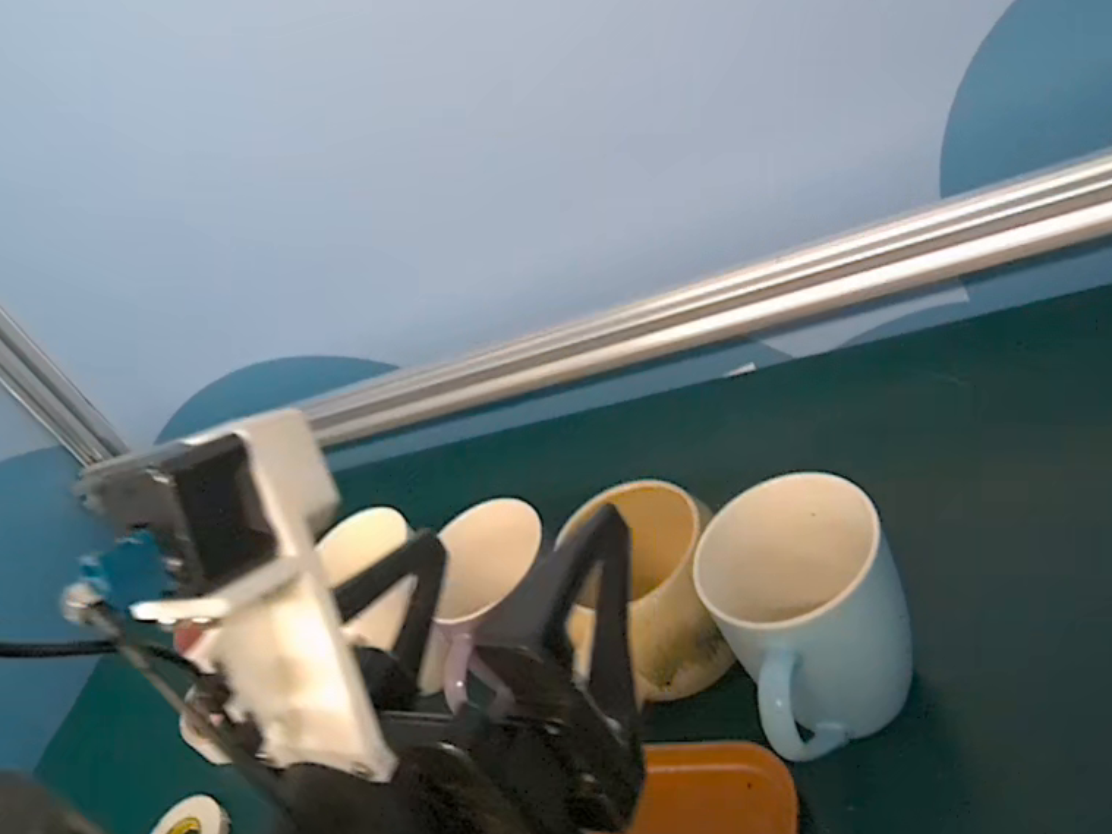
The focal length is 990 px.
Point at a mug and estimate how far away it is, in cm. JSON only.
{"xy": [793, 569], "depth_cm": 47.1}
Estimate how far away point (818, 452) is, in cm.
60.6
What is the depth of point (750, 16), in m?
0.540
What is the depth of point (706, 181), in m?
0.615
